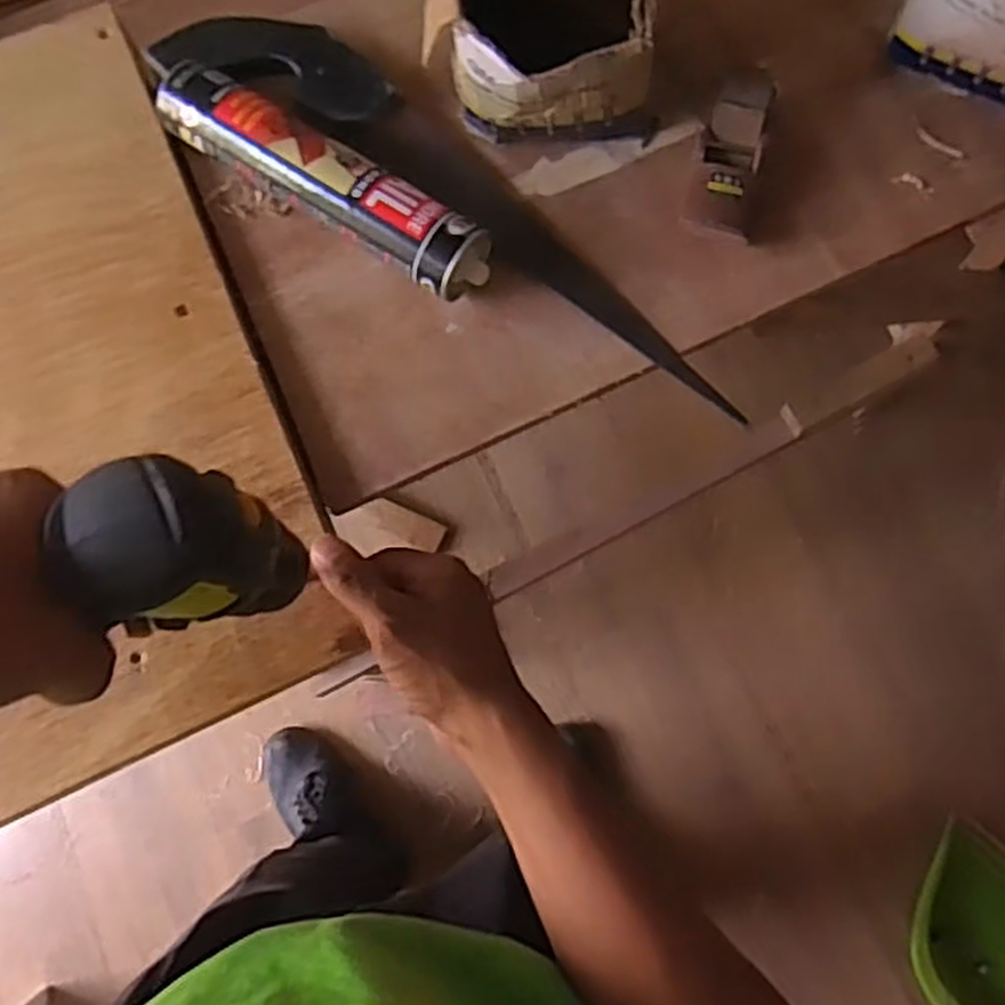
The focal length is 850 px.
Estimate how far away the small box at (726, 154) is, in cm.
52.8
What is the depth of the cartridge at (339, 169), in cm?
51.6
